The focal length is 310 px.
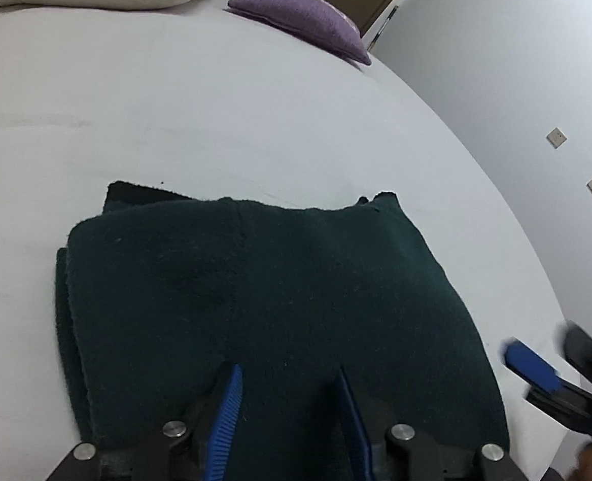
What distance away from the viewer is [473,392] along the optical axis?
0.136m

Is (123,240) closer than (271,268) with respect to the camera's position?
Yes

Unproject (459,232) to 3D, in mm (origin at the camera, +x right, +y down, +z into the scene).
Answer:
(226, -18, 387)

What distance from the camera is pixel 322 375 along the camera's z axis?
118mm

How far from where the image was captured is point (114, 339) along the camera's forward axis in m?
0.093

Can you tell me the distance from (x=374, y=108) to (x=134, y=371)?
0.588 meters

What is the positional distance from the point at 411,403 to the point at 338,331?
2.04 inches

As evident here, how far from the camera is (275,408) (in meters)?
0.103

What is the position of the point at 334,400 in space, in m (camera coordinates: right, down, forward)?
(0.016, 0.064, 0.113)

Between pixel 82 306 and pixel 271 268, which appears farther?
pixel 271 268

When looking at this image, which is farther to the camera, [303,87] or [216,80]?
[303,87]

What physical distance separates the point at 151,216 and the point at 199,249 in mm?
26

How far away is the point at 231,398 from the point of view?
8.7cm

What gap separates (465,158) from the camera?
730 millimetres

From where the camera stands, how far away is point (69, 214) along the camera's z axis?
13.9 centimetres

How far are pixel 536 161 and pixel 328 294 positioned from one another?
1624 millimetres

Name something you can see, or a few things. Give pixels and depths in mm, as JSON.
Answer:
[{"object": "bed", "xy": [133, 117], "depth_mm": 214}, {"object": "dark cloth", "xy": [276, 295], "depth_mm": 129}]

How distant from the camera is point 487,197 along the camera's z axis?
23.76 inches
